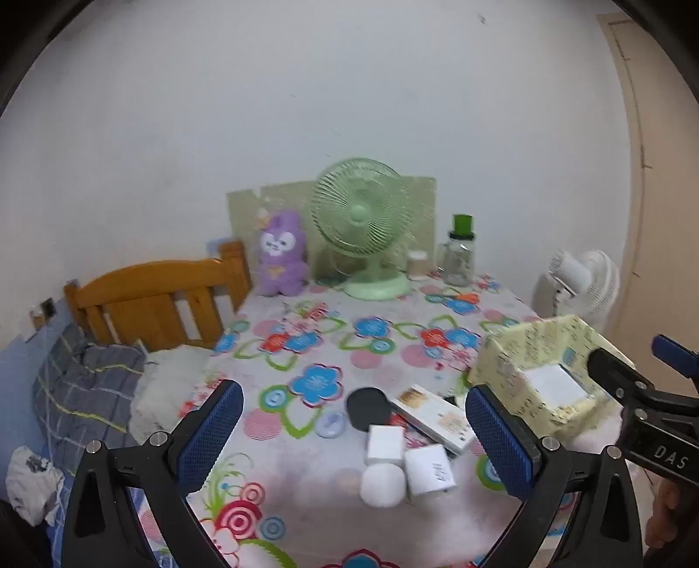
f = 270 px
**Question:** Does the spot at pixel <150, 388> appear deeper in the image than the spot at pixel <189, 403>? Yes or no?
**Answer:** yes

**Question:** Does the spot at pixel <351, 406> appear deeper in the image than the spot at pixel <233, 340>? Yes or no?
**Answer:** no

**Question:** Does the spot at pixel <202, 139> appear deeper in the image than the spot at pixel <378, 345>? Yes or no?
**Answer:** yes

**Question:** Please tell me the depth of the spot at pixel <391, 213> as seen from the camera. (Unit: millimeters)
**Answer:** around 510 millimetres

